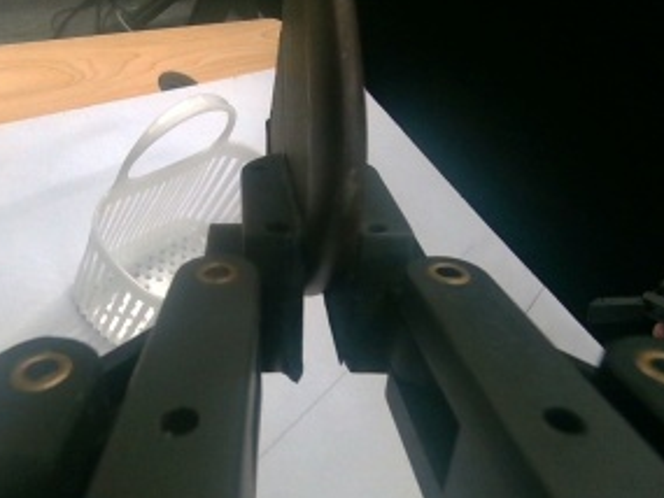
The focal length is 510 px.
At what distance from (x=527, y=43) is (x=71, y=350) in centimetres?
78.9

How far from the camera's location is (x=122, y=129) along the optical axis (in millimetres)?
403

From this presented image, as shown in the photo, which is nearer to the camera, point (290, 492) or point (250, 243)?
point (250, 243)

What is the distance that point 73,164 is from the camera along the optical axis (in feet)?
1.178

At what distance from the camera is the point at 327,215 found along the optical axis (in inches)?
3.36

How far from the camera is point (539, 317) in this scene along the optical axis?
59.8 cm

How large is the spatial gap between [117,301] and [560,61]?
687 millimetres

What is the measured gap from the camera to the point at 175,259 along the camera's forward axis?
36.3 centimetres

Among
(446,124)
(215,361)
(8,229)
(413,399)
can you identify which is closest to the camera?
(215,361)

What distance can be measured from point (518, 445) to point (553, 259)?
2.844ft

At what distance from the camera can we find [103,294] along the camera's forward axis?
0.264 meters

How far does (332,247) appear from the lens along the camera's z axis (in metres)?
0.087

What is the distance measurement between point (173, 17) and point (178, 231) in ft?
4.761

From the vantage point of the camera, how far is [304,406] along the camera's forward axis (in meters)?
0.363

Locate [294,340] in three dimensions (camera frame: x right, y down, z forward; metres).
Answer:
(-0.007, 0.016, 0.088)

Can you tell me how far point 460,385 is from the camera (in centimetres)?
6.5

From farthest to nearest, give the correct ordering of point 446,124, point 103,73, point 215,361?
point 446,124
point 103,73
point 215,361

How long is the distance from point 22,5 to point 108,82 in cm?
124.3

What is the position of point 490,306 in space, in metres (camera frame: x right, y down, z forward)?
(0.022, 0.008, 0.076)

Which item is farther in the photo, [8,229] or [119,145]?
[119,145]

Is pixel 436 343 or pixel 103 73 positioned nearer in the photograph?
pixel 436 343

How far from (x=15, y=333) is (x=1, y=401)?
26.9 cm

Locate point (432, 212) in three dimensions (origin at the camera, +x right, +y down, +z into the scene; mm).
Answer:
(112, -41, 595)
